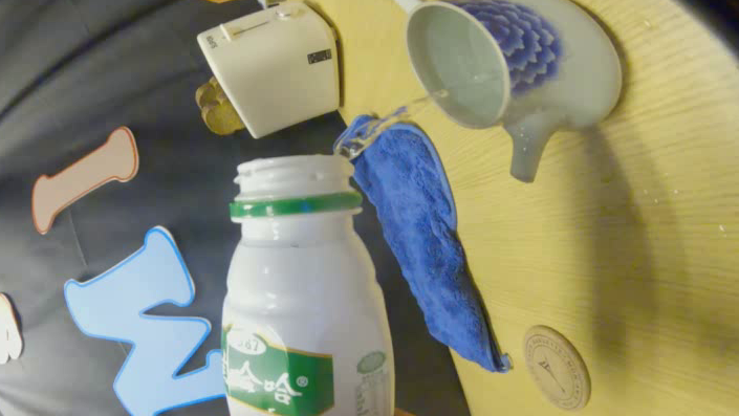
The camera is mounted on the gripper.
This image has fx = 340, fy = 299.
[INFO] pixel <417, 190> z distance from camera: 39.9 centimeters
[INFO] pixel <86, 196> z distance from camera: 50.3 centimeters
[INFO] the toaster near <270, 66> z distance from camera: 40.1 centimeters
